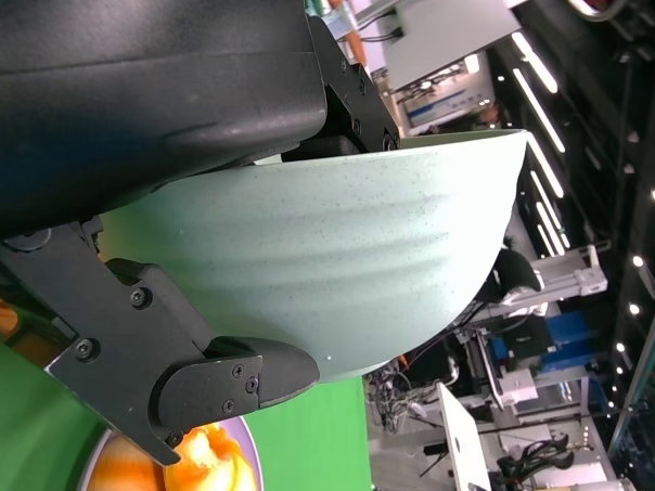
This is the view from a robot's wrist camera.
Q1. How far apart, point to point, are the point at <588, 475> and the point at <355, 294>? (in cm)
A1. I get 527 centimeters.

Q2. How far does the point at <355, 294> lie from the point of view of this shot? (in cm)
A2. I'd estimate 14 centimeters.

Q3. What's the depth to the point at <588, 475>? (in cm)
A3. Its depth is about 413 centimeters.

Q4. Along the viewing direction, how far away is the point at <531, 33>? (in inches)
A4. About 189 inches from the camera.

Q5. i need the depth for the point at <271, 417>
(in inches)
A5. Looks like 20 inches.

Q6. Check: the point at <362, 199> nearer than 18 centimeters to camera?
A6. yes

